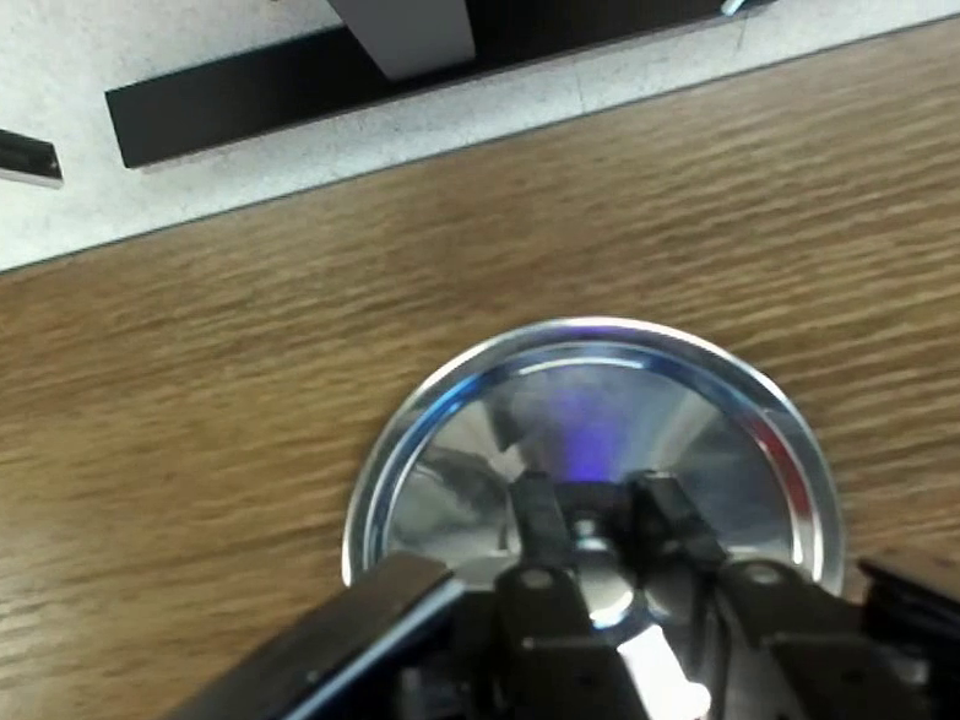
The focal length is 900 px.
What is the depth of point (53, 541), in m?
0.195
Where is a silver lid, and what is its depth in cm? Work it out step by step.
Position in the image: (589, 400)
Edge pixels: (373, 448), (823, 456)
Apparent size = sqrt((823 - 373)^2 + (456 - 448)^2) = 450 px
Real size: about 8.7 cm
Distance from the camera = focal length * real size / apparent size = 900 * 8.7 / 450 = 17.4 cm
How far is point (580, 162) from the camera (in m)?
0.169
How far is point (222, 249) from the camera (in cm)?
17.8
